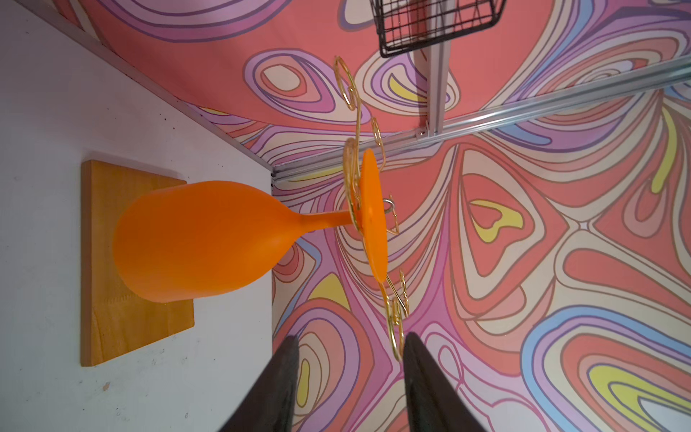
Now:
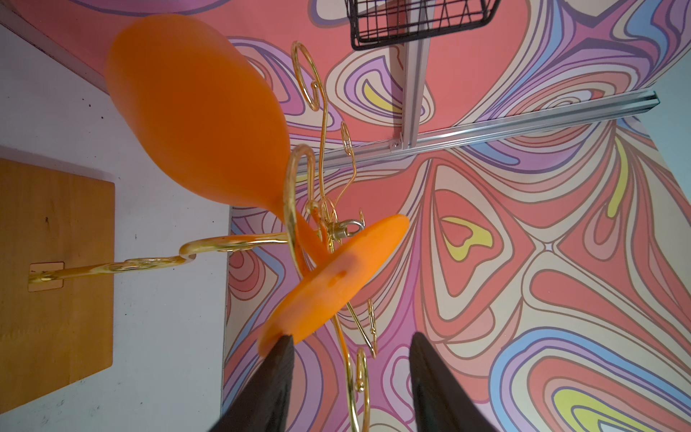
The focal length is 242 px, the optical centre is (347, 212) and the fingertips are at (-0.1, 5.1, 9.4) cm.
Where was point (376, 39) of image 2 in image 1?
[401, 47]
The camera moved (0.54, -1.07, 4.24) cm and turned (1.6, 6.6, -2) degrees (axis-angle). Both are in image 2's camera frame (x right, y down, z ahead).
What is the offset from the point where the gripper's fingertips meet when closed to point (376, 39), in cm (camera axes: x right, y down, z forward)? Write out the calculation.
Same point in image 1: (401, 47)
Lens distortion: small, but non-square pixels can throw off triangulation
Depth by eye ≈ 15.8 cm
Right of the camera ≈ 1.9 cm
Down from the camera ≈ -10.6 cm
From the fingertips = (right, down, depth) − fingertips = (1.9, -10.6, 15.8) − (-0.1, 5.1, 9.4) = (2.0, -15.7, 6.4) cm
Is that point where the fingertips would close? no
